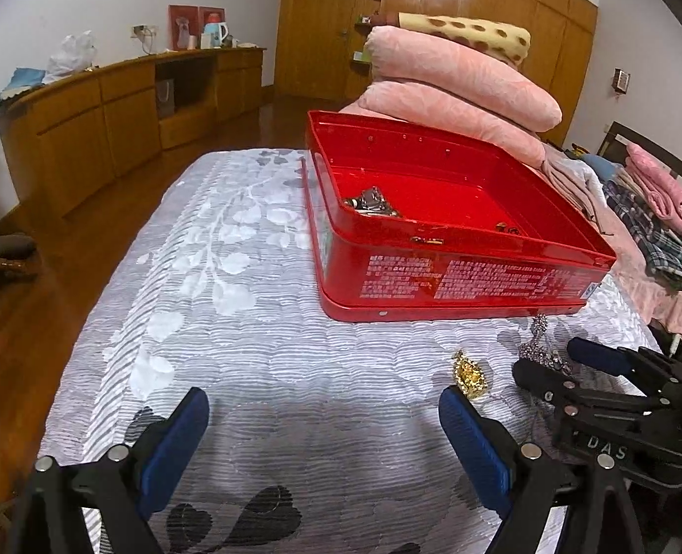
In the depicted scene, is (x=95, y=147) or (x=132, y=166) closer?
(x=95, y=147)

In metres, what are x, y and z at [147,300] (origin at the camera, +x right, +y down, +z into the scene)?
(-0.116, 0.012, 0.156)

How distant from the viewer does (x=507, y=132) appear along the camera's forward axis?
0.78 meters

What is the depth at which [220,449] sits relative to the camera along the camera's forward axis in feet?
0.35

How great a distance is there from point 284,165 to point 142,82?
4.937 ft

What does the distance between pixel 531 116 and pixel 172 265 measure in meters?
1.02

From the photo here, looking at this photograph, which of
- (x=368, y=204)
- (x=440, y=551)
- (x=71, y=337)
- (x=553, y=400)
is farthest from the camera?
(x=71, y=337)

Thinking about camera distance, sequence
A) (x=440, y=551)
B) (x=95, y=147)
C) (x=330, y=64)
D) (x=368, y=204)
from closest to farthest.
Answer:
(x=440, y=551)
(x=368, y=204)
(x=95, y=147)
(x=330, y=64)

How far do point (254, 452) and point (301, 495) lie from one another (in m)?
0.03

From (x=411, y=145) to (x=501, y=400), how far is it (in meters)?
0.29

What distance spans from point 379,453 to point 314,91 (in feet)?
13.10

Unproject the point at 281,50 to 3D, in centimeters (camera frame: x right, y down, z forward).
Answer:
(-68.9, -290.1, 299.7)

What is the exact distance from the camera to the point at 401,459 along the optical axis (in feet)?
0.38

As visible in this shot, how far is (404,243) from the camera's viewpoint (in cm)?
13.7

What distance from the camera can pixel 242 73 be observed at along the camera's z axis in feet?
6.37

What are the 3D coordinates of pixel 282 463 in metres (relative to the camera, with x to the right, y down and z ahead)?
(-0.024, 0.077, 0.107)

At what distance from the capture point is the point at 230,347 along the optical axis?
14.5 cm

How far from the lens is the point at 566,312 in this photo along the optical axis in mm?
210

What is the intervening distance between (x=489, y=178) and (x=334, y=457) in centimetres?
38.2

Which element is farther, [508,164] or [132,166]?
[132,166]

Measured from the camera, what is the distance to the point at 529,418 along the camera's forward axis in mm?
137

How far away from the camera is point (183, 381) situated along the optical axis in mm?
125
